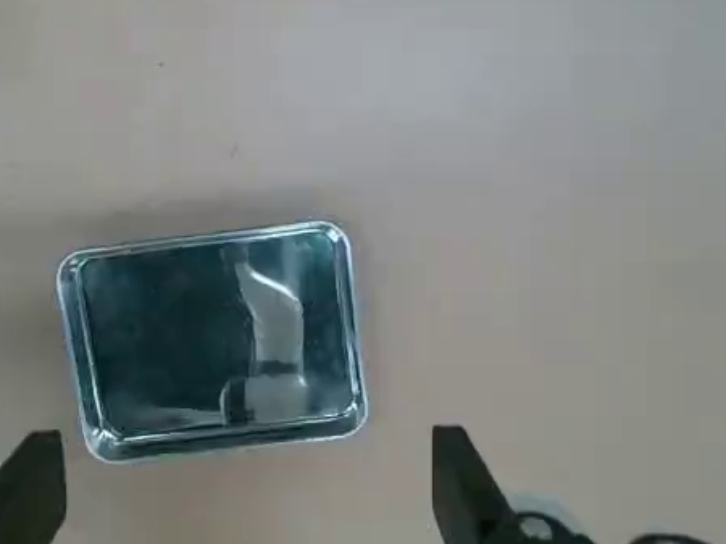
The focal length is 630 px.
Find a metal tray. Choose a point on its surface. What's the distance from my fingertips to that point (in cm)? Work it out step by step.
Where the fingertips would meet: pixel (253, 431), depth ≈ 15.6 cm
Metal tray: pixel (212, 339), depth ≈ 58.2 cm
Ahead = object depth - fingertip depth = 58.2 - 15.6 = 42.6 cm
Right of the fingertips ≈ -6.2 cm
Down from the fingertips ≈ 6.4 cm
Distance = √(ahead² + right² + down²) = √(42.6² + (-6.2)² + 6.4²) = 43.5 cm
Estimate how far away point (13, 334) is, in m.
0.59
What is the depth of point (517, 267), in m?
0.57
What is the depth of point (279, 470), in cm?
60.2
